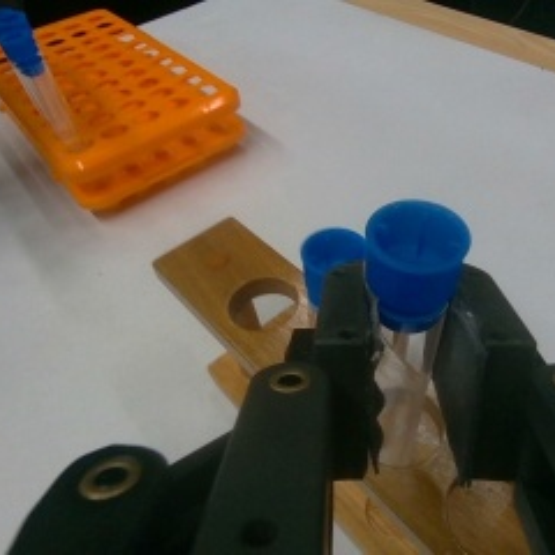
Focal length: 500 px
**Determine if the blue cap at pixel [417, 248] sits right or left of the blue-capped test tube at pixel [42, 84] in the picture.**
right

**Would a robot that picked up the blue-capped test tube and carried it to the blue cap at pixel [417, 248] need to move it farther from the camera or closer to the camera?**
closer

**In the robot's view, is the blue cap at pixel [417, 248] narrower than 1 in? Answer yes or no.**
yes

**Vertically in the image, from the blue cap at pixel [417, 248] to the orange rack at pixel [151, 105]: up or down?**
up

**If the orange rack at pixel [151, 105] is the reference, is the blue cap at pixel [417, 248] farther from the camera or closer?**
closer

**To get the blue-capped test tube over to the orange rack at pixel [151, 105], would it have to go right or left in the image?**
right

